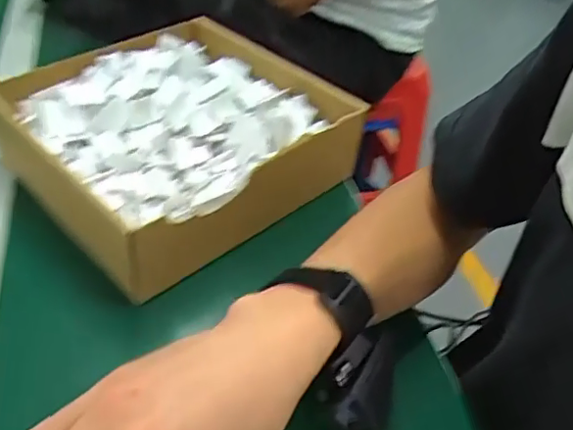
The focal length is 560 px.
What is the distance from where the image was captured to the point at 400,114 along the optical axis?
1183 millimetres

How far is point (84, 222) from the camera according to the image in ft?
1.237

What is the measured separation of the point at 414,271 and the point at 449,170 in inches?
2.65

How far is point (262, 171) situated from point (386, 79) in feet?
2.392

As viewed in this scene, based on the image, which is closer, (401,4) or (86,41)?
(86,41)

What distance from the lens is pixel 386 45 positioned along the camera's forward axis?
3.387ft

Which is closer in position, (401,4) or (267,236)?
(267,236)

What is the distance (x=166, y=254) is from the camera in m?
0.375

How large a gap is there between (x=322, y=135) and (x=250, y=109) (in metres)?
0.101

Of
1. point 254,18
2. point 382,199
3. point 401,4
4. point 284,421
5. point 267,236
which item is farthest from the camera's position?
point 401,4

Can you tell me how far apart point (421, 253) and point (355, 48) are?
2.761 ft

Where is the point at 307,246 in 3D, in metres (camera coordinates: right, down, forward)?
(0.018, 0.029, 0.511)

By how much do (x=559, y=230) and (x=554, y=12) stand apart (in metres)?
2.637

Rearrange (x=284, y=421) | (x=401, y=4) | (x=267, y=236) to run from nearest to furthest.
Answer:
(x=284, y=421) < (x=267, y=236) < (x=401, y=4)

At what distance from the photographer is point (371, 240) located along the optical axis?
1.186ft

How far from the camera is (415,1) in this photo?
3.165 feet

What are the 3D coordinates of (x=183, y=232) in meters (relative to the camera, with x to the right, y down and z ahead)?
(-0.070, 0.012, 0.373)

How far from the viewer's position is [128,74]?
1.649 feet

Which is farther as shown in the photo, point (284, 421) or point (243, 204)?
point (243, 204)

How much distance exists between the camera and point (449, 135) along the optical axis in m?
0.377

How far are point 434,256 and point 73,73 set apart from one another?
13.58 inches

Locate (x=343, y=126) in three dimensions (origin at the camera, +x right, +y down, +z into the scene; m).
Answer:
(0.046, -0.071, 0.455)

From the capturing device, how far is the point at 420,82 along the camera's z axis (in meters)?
1.142
